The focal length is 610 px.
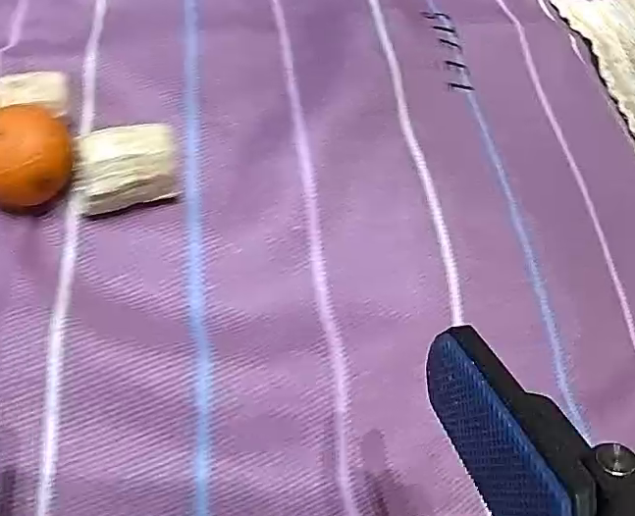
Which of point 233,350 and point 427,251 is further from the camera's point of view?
point 427,251

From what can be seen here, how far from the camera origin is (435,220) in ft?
0.750

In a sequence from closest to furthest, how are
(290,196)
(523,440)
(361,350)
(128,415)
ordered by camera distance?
(523,440), (128,415), (361,350), (290,196)

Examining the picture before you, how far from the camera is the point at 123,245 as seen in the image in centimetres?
19.8

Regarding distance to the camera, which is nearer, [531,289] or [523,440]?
[523,440]

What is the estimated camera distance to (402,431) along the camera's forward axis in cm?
18.6

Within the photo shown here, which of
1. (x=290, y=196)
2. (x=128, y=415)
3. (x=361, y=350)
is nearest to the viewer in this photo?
(x=128, y=415)

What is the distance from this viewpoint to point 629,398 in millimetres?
208

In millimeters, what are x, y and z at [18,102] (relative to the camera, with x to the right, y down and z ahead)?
(-108, -55, 194)

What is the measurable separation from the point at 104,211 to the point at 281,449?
0.326 feet

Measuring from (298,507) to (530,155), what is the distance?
0.177 metres

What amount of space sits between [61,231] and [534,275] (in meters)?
0.177

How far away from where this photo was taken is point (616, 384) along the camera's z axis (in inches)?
8.28

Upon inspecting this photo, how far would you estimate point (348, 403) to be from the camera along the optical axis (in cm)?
18.6

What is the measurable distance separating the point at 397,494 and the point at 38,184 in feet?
0.502

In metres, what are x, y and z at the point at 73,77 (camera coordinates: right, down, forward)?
(-0.100, -0.074, 0.226)

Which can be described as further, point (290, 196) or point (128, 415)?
point (290, 196)

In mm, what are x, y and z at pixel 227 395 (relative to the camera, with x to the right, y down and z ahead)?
(-26, 42, 179)

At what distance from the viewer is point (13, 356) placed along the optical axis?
6.61 inches

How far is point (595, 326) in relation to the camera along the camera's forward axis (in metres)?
0.222

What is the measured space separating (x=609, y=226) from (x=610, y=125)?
0.210 feet

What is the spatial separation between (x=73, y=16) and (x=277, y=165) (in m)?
0.124

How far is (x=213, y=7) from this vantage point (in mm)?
266
